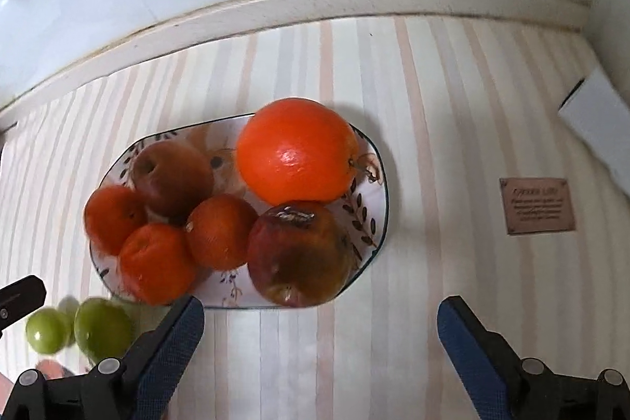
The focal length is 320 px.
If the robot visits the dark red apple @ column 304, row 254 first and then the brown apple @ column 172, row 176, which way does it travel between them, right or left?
Left.
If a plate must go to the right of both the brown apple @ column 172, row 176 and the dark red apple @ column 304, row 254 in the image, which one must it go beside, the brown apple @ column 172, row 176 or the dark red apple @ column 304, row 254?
The dark red apple.
